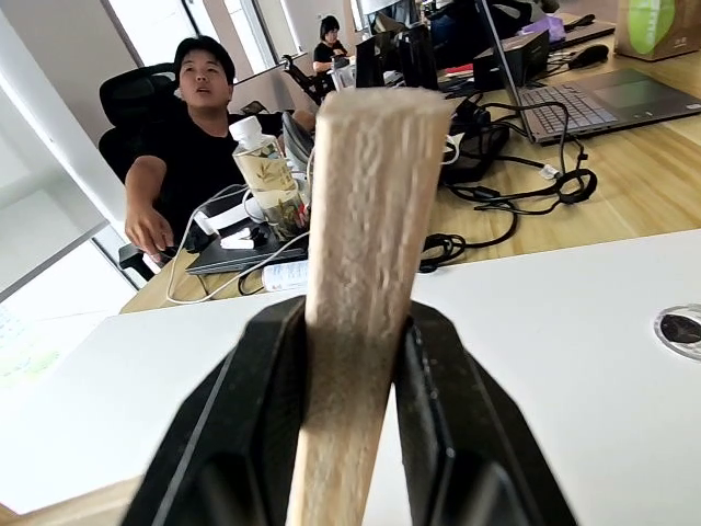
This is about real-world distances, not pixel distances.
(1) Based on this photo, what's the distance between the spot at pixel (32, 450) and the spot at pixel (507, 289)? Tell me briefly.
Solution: approx 52.4 centimeters
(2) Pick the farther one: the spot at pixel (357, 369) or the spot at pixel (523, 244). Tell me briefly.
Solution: The spot at pixel (523, 244), by depth.
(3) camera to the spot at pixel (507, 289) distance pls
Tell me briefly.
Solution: Roughly 32.2 centimeters from the viewpoint.
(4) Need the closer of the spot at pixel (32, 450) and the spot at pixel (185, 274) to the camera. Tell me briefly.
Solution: The spot at pixel (32, 450), it seems.
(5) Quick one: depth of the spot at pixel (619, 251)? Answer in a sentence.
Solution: That's 31.7 centimeters.
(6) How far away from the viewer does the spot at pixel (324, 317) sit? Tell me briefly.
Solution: Depth: 7.6 centimeters.
